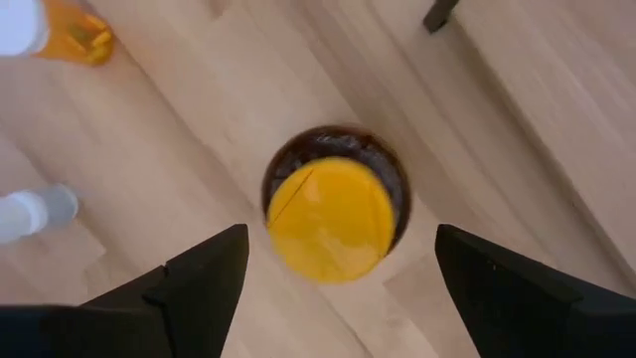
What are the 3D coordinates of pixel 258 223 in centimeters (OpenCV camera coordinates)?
(-4.8, 3.5, 26.9)

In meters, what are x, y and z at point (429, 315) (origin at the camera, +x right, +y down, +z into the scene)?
(0.094, 0.112, 0.267)

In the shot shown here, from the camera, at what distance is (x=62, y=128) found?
0.896ft

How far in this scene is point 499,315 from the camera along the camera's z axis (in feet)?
0.250

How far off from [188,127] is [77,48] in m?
0.090

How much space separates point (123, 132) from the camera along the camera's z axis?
0.267m

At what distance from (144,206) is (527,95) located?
11.63 inches

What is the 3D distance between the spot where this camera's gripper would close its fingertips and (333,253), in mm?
11

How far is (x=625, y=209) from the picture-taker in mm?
192

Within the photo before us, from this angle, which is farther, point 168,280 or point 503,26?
point 503,26

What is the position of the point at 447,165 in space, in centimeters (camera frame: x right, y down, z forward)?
(9.9, -1.2, 24.2)

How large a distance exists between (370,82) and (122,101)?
0.656ft

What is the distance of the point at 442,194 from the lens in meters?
0.247

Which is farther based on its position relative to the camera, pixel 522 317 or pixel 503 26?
pixel 503 26

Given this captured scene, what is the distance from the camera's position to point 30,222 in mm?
244

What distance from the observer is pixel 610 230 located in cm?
19.6

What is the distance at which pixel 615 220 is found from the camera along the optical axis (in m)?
0.194

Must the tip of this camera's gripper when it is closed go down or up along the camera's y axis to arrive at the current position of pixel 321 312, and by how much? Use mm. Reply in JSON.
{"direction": "down", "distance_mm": 95}

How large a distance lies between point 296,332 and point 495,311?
0.785 ft

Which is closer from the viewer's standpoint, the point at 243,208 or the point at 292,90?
the point at 292,90

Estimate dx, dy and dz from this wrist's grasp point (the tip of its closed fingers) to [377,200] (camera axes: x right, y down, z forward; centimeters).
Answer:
(1.1, -1.2, 0.3)

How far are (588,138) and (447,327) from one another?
175 millimetres

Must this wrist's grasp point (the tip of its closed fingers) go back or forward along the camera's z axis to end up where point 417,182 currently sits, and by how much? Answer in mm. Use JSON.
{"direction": "forward", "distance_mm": 138}

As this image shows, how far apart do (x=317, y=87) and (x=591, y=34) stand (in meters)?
0.165

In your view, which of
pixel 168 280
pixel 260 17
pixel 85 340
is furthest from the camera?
pixel 260 17

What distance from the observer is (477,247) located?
3.37 inches

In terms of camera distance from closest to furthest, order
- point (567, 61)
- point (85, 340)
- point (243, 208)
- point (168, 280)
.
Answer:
point (85, 340), point (168, 280), point (567, 61), point (243, 208)
